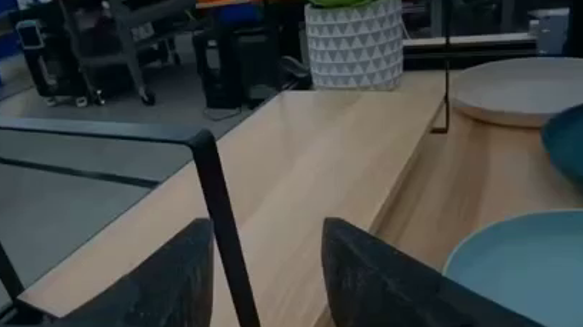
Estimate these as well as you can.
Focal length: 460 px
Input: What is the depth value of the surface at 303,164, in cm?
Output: 41.3 centimeters
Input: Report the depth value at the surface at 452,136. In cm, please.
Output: 51.3 centimeters
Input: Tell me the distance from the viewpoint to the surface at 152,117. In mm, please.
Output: 3346 millimeters
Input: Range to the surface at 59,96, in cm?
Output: 395.0 centimeters
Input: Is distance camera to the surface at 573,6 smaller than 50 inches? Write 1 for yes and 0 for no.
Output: 1
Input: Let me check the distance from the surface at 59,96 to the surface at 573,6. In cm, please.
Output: 415.2 centimeters
